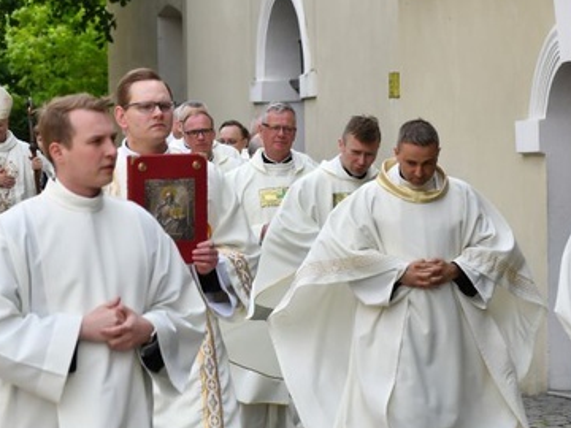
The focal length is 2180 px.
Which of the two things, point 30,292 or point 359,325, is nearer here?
point 30,292

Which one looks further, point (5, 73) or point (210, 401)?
point (5, 73)

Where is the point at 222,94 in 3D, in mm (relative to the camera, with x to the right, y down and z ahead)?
(-730, -1398, 25450)

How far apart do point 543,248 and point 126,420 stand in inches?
329

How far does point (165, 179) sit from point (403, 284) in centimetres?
221

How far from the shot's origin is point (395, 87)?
56.7ft

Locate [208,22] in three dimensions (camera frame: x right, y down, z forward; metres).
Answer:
(-0.92, -2.30, 26.21)

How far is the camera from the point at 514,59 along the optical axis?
14.8 m

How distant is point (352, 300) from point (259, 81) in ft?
40.7

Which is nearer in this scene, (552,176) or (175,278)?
(175,278)

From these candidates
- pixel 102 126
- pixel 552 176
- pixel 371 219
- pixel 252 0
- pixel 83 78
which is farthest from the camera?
pixel 83 78

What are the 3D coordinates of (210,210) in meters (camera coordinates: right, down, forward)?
(-0.33, -0.02, 9.70)

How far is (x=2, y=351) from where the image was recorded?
6333 mm

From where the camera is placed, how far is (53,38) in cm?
4508

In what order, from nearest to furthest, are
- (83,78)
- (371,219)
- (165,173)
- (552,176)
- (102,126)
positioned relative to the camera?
(102,126)
(165,173)
(371,219)
(552,176)
(83,78)

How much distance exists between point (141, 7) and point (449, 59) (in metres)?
16.9

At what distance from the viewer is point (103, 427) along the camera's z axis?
6.44 metres

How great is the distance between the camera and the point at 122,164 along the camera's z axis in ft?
28.2

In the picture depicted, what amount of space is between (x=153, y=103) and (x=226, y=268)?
2.27 ft

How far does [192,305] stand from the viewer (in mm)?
6801

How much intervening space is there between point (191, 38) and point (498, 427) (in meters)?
18.0

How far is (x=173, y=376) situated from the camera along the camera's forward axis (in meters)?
6.59

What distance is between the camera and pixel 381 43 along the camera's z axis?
17.8m
